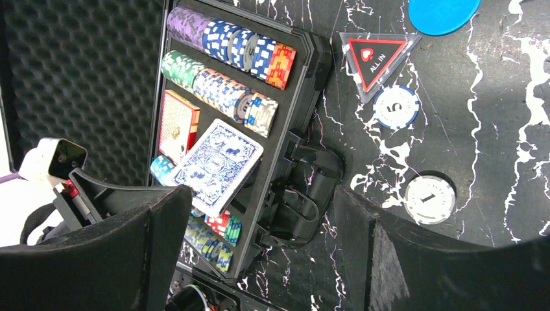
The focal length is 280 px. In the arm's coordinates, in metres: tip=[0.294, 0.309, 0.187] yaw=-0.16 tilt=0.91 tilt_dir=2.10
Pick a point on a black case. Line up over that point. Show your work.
Black case: pixel (296, 98)
Where the gripper would land: (374, 147)
Error right in the image ≈ -0.056 m
Error up in the image ≈ 0.047 m
Image right, in the arm's axes = (cos(yaw), sin(yaw)) = (cos(-0.16), sin(-0.16)) = (0.987, -0.159)
Image up, in the arm's axes = (-sin(yaw), cos(yaw)) = (0.159, 0.987)
Move = error right × image right + error up × image up = -0.056 × (0.987, -0.159) + 0.047 × (0.159, 0.987) = (-0.048, 0.055) m
Goal = tip + move = (0.294, 0.309) + (-0.048, 0.055) = (0.246, 0.364) m
Distance to move = √((-0.048)² + 0.055²) = 0.073 m
Lined up before the move (within 0.02 m)? 0.073 ≥ 0.02, so no
